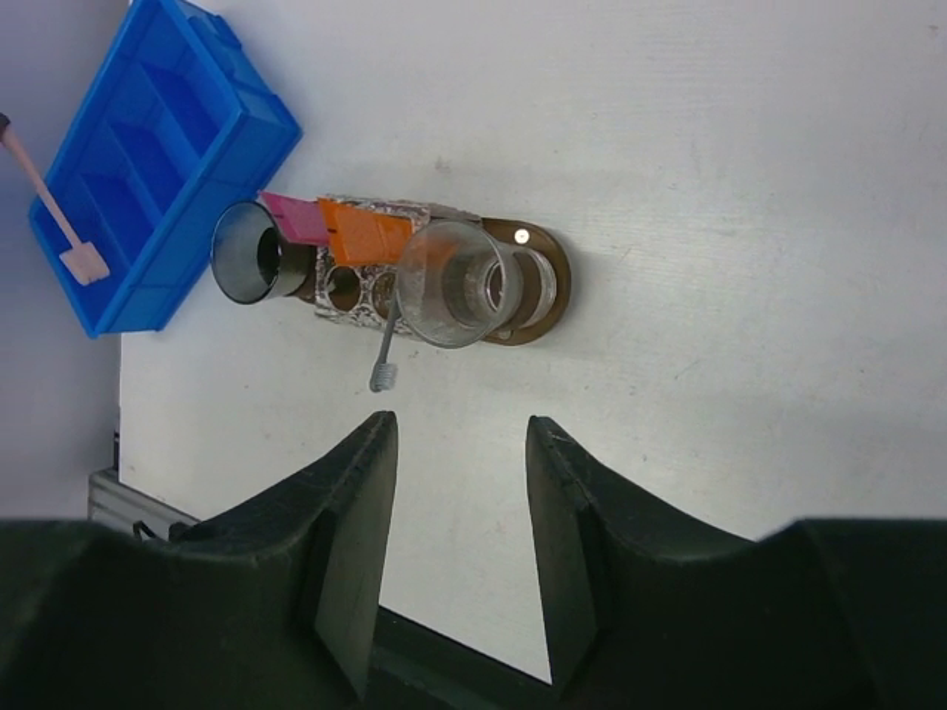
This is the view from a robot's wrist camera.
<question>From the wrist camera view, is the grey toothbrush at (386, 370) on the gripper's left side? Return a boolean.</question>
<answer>True</answer>
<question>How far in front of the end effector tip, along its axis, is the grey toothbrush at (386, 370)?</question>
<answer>163 millimetres.</answer>
